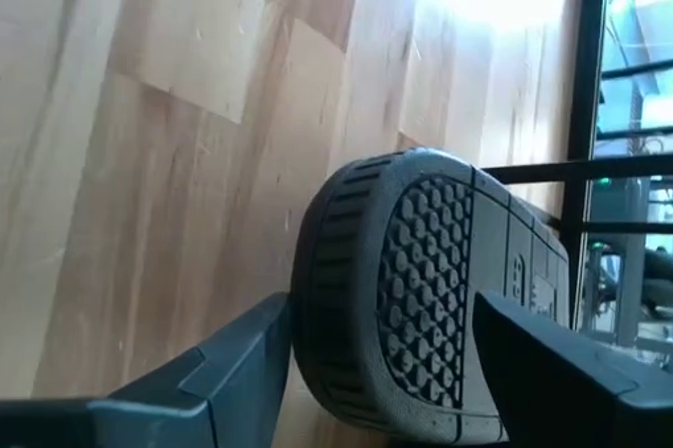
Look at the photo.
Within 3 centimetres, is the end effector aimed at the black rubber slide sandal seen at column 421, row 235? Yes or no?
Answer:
Yes
